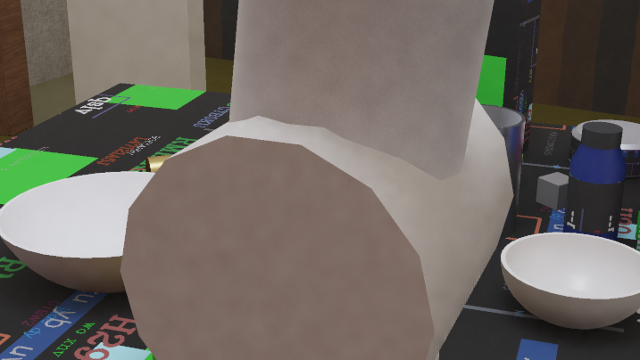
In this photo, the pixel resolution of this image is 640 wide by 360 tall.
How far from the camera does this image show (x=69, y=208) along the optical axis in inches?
29.53

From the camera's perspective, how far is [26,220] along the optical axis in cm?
71.7

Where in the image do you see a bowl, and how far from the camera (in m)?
(577, 276), 0.684 m

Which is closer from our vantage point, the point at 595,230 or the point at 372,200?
the point at 372,200

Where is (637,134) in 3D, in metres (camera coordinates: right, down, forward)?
(0.305, -0.044, 0.916)

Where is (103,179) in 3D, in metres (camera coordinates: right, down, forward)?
(-0.175, 0.000, 0.765)

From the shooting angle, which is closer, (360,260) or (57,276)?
(360,260)

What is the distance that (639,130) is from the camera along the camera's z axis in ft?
3.04

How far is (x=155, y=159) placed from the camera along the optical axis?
866mm

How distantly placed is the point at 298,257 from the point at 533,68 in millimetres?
706

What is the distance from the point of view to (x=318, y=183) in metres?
0.27

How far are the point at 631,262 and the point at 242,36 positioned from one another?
44.6 cm

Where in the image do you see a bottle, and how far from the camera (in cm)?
[596, 183], 73.0 cm

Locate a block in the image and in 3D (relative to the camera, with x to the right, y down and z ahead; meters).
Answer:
[552, 191], at (0.202, 0.010, 0.824)

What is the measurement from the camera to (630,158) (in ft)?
2.91

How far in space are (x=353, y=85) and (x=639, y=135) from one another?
700mm

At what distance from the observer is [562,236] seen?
2.258ft

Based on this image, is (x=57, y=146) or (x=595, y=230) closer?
(x=595, y=230)

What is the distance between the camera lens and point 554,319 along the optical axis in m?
0.62

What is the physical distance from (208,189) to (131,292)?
51 mm
